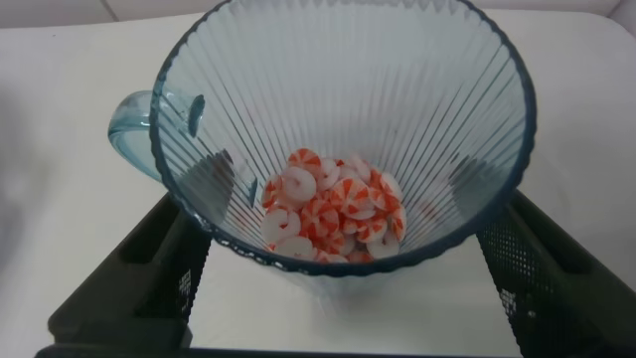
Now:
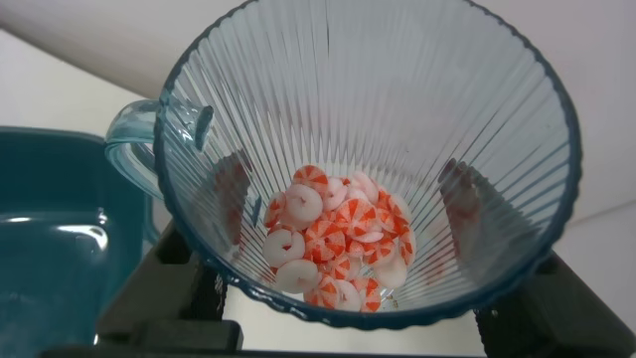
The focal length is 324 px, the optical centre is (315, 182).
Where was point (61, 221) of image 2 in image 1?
out of view
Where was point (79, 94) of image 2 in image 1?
out of view
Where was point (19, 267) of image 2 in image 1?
out of view
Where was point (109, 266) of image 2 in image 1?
out of view
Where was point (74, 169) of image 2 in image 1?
out of view
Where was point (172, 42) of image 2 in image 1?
out of view
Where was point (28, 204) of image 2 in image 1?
out of view
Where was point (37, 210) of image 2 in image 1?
out of view
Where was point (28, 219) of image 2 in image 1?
out of view
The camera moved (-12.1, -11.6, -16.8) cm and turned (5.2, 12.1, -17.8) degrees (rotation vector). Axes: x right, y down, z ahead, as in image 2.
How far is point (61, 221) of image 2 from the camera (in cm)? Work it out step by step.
In image 1: out of view, so can't triangulate
Estimated depth ≈ 29.0 cm
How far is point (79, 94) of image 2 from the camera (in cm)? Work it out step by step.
In image 1: out of view, so can't triangulate
Estimated depth ≈ 36.0 cm
